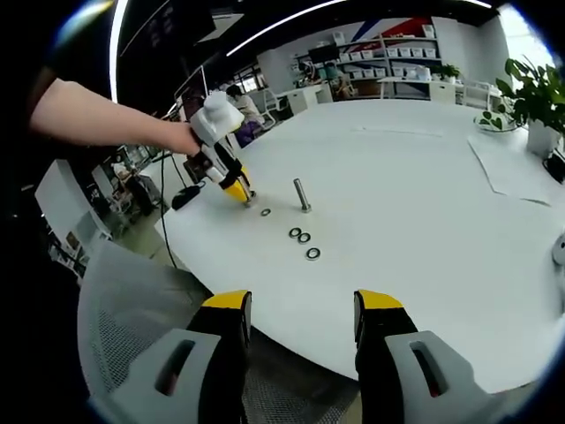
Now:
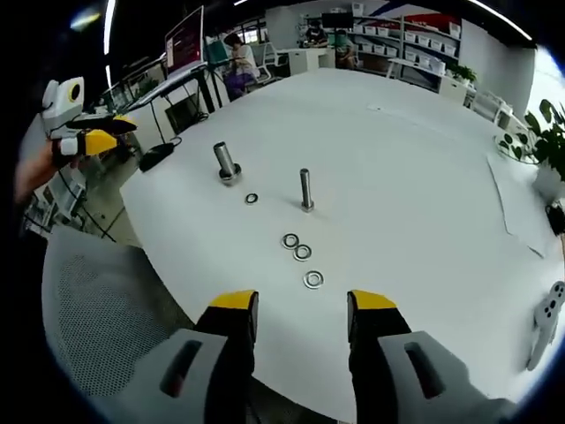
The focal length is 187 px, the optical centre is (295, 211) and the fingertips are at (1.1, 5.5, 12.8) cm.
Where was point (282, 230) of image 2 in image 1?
[288, 227]
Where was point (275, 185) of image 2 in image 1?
[283, 199]
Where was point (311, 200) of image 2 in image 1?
[307, 202]
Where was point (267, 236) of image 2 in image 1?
[276, 237]
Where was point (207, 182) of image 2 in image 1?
[229, 208]
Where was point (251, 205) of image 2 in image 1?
[264, 217]
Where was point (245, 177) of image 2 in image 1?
[260, 198]
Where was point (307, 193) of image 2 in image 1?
[303, 197]
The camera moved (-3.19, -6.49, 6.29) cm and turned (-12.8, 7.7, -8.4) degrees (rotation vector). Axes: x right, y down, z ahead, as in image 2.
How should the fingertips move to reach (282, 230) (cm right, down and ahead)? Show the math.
In image 1: (288, 227)
Lens distortion: small
Corrected for the turn = (288, 227) rotated by (12.8, -7.7, 8.4) degrees = (263, 182)
Shift in y = 182 − 230 = -48 px
Pixels from centre = 182 − 211 = -29 px
Depth = (focal length × move down − pixels from centre × move ahead) ÷ shift = (187 × (-6.49) − (-29) × 6.29) ÷ (-48) = (-1213.63 − (-182.41)) ÷ (-48) = -1031.22 ÷ (-48) = 21.5 cm
Right of the camera = (x − centre x) × depth ÷ focal length = (282 − 295) × 21.5 ÷ 187 = -1.5 cm
Down from the camera = (y − centre y) × depth ÷ focal length = (230 − 211) × 21.5 ÷ 187 = 2.2 cm
Offset = (right, down, depth) − fingertips = (-1.5, 2.2, 21.5) − (1.1, 5.5, 12.8) = (-2.6, -3.3, 8.7) cm
Is that point where the fingertips would close? no
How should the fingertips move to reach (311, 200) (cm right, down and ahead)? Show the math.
In image 1: (307, 202)
Lens distortion: small
Corrected for the turn = (307, 202) rotated by (12.8, -7.7, 8.4) degrees = (286, 159)
Shift in y = 159 − 200 = -41 px
Pixels from centre = 159 − 211 = -52 px
Depth = (focal length × move down − pixels from centre × move ahead) ÷ shift = (187 × (-6.49) − (-52) × 6.29) ÷ (-41) = (-1213.63 − (-327.08)) ÷ (-41) = -886.55 ÷ (-41) = 21.6 cm
Right of the camera = (x − centre x) × depth ÷ focal length = (311 − 295) × 21.6 ÷ 187 = 1.8 cm
Down from the camera = (y − centre y) × depth ÷ focal length = (200 − 211) × 21.6 ÷ 187 = -1.3 cm
Offset = (right, down, depth) − fingertips = (1.8, -1.3, 21.6) − (1.1, 5.5, 12.8) = (0.7, -6.8, 8.8) cm
Is that point where the fingertips would close? no
